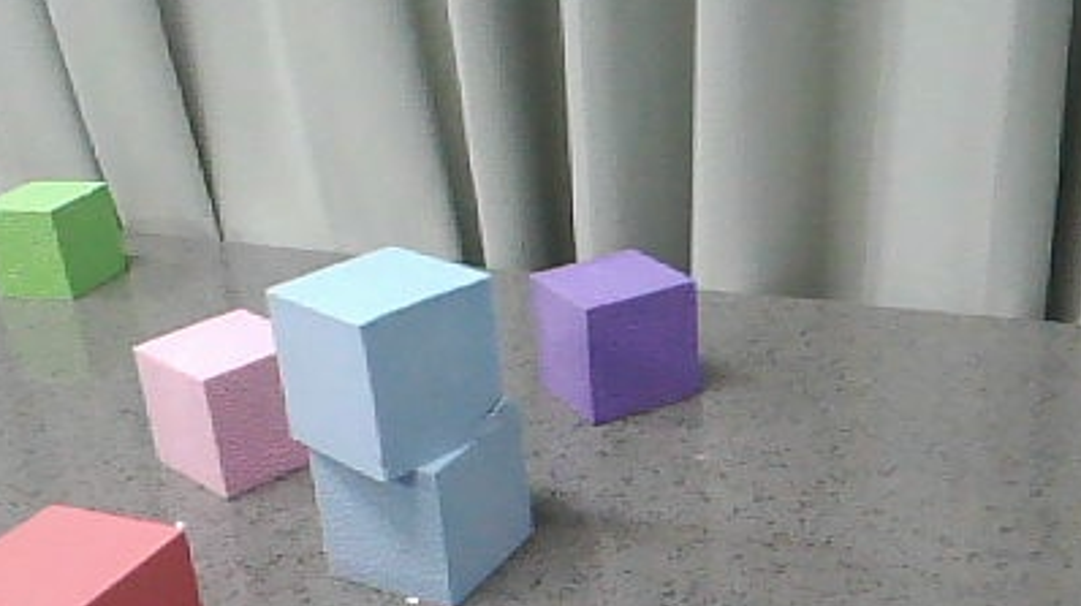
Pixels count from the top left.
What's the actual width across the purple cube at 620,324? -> 7.6cm
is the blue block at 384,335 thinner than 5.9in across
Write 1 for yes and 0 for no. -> 1
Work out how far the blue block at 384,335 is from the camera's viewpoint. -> 45.5cm
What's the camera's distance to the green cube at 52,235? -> 84.2cm
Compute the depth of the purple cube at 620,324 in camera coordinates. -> 61.7cm
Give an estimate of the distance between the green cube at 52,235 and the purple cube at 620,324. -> 41.1cm
